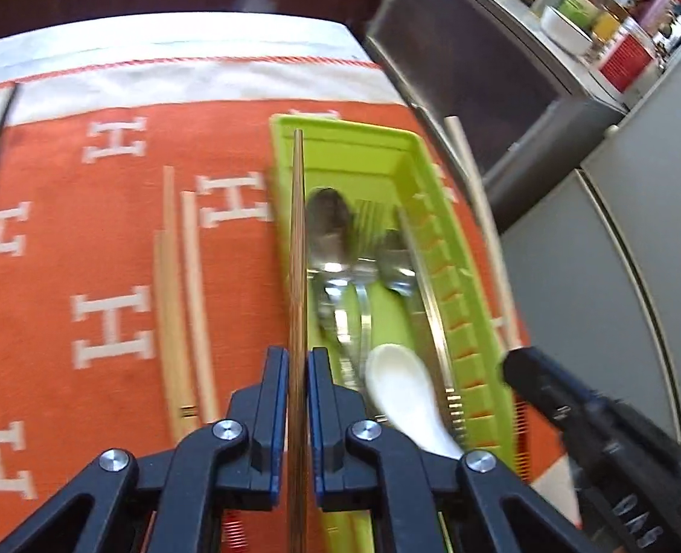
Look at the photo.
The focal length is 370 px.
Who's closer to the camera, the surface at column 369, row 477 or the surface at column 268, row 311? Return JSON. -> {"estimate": "surface at column 369, row 477"}
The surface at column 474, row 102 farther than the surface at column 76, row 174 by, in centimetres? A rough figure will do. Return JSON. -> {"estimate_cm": 45}
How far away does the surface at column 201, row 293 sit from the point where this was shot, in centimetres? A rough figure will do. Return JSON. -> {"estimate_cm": 21}
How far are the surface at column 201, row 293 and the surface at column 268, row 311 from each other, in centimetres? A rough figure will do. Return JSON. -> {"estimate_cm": 4}
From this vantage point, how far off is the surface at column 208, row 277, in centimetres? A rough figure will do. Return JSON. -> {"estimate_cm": 21}
